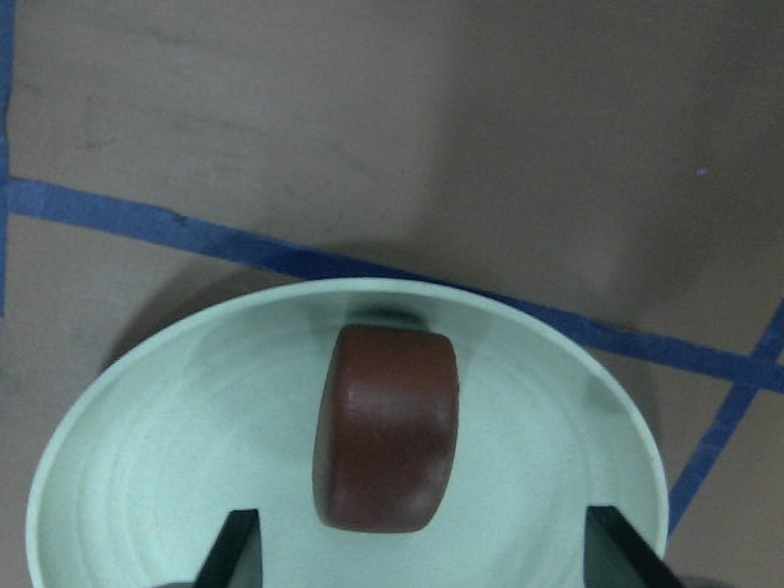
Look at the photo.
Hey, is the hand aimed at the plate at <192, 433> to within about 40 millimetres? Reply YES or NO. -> NO
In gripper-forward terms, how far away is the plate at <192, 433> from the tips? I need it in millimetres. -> 33
